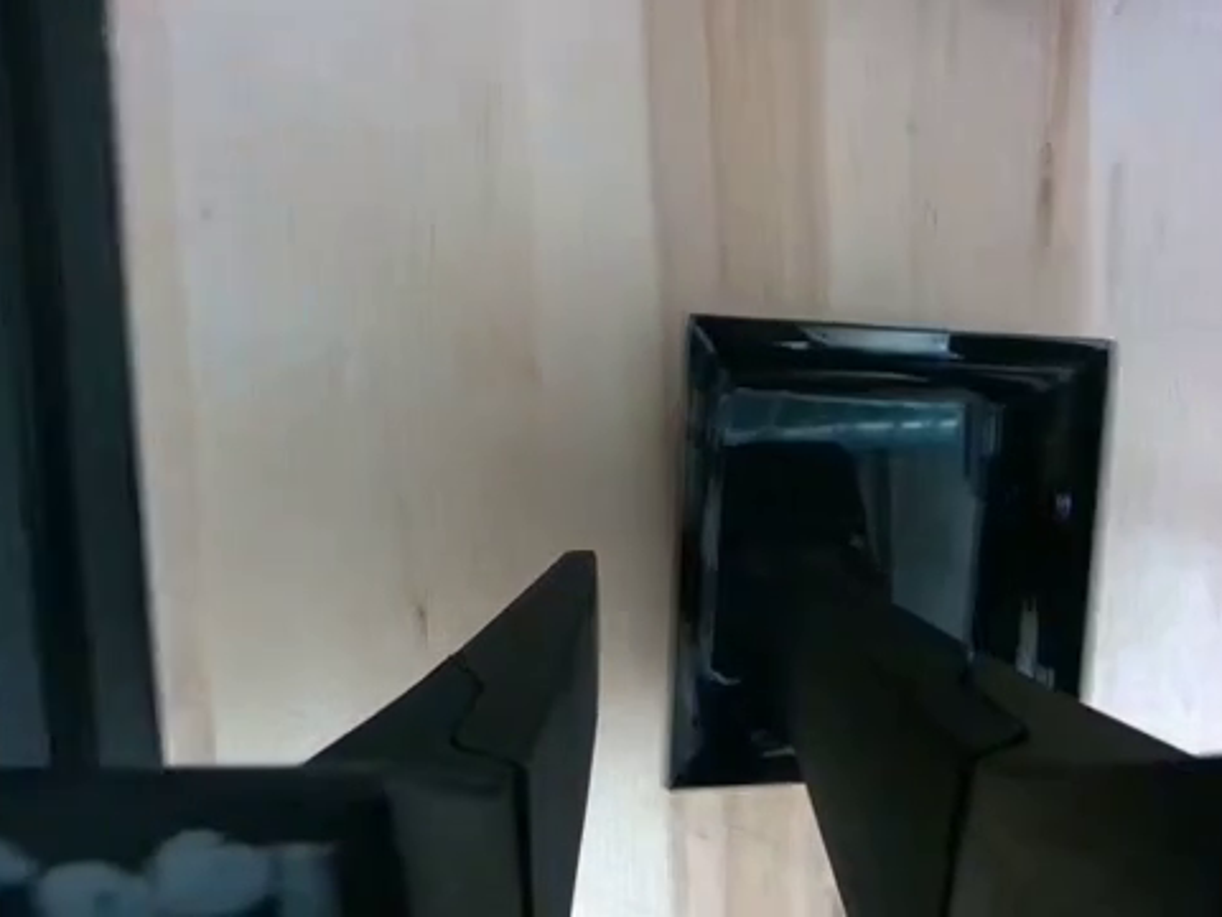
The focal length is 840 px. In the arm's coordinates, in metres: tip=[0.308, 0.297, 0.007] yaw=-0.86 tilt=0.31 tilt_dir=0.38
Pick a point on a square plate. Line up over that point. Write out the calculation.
Square plate: at (897, 551)
Spot straight below the gripper: (706, 596)
Gap right in the picture: about 0.027 m
Gap up in the picture: about 0.005 m
Picture right, in the arm's axes = (cos(yaw), sin(yaw)) = (cos(-0.86), sin(-0.86)) = (0.652, -0.758)
Picture up, in the arm's axes = (-sin(yaw), cos(yaw)) = (0.758, 0.652)
Move = gap right * picture right + gap up * picture up = 0.027 * (0.652, -0.758) + 0.005 * (0.758, 0.652) = (0.021, -0.017) m
Goal = tip + move = (0.308, 0.297) + (0.021, -0.017) = (0.329, 0.280) m
Length of the move = sqrt(0.021^2 + (-0.017)^2) = 0.027 m
Lined up before the move (within 0.02 m)? 0.027 >= 0.02, so no
